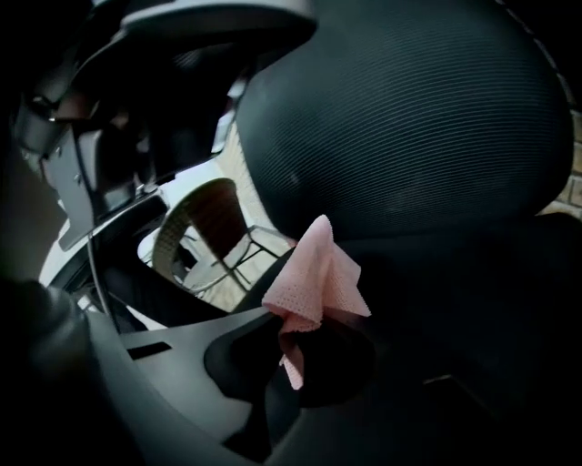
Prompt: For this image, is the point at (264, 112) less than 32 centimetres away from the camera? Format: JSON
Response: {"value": true}

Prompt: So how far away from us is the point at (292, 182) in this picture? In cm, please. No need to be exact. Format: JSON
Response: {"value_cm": 18}

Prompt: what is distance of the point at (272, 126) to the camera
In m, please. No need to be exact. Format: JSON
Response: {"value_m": 0.15}

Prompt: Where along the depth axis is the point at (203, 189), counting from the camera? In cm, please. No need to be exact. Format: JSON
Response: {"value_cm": 40}

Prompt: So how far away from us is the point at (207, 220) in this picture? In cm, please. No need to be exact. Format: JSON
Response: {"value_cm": 43}

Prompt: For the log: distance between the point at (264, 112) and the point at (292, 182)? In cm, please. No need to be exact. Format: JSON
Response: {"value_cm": 11}

